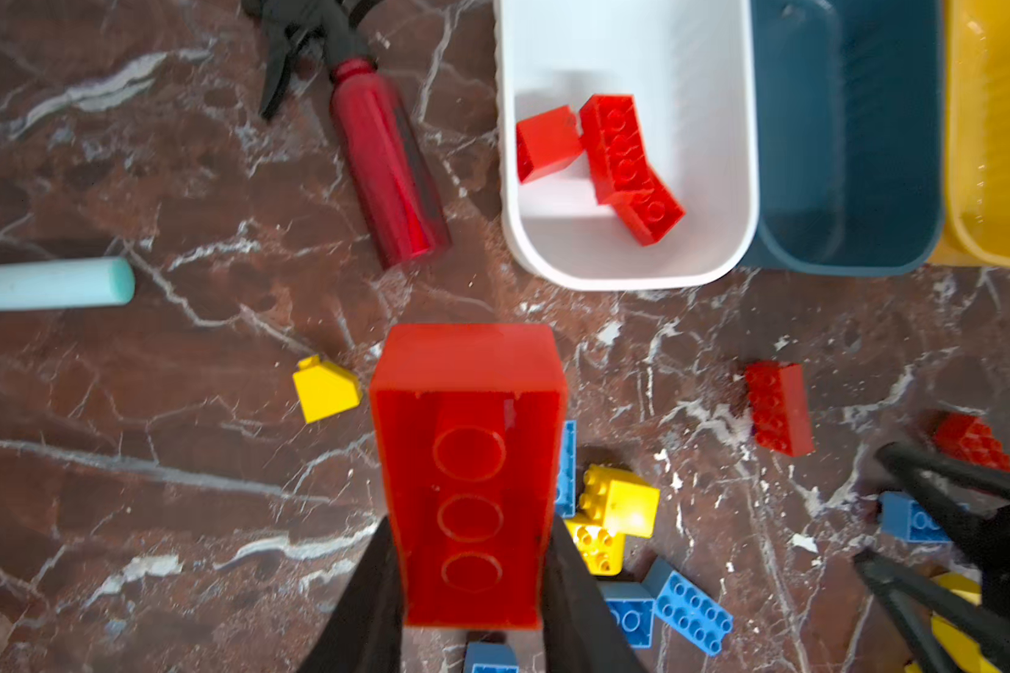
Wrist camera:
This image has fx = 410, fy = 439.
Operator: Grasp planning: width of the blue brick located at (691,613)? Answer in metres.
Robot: about 0.033 m
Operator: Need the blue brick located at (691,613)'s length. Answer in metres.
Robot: about 0.070 m
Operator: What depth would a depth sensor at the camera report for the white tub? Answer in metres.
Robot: about 0.316 m
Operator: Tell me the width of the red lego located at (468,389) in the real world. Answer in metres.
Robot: about 0.030 m
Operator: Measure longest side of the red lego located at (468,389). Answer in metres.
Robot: about 0.063 m
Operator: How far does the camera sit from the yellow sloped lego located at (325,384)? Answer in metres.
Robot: about 0.246 m
